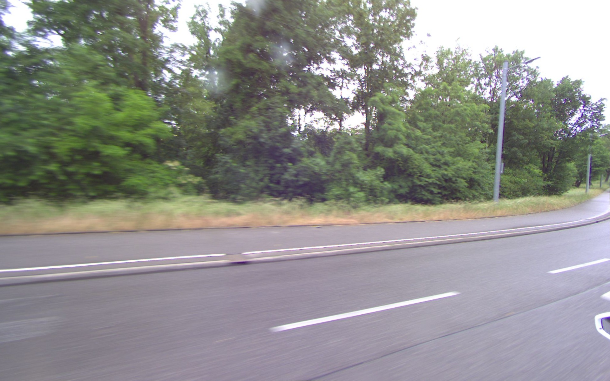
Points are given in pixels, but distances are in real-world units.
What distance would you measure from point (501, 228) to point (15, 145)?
17027 millimetres

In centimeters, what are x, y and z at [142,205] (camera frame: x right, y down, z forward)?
(-541, 40, 1029)

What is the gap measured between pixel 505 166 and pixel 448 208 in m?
21.4

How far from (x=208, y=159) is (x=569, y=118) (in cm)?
4244

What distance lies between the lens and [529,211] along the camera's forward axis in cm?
1875

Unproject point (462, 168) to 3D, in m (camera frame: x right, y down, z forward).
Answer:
(9.24, -1.38, 18.69)

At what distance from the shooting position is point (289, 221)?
1068 cm

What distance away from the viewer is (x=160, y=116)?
16.3 meters

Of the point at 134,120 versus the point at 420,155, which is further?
the point at 420,155

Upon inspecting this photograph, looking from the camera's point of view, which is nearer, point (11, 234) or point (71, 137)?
point (11, 234)

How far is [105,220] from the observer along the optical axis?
8521 millimetres

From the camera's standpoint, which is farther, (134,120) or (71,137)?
(134,120)

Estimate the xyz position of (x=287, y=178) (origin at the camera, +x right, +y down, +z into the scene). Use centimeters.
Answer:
(-90, -62, 1412)

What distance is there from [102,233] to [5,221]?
2314mm

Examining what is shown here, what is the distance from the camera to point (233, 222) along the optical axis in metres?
9.82

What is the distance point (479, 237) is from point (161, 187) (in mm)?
12369

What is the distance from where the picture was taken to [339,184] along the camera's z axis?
15.3m

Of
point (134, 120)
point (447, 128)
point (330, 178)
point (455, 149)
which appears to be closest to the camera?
point (134, 120)

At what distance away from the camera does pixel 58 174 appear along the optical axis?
34.3 ft

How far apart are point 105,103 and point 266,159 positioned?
21.4 ft

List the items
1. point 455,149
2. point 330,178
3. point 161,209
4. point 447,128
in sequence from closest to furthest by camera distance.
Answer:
point 161,209, point 330,178, point 455,149, point 447,128

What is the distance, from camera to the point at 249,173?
46.9 ft

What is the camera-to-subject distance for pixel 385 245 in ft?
28.6
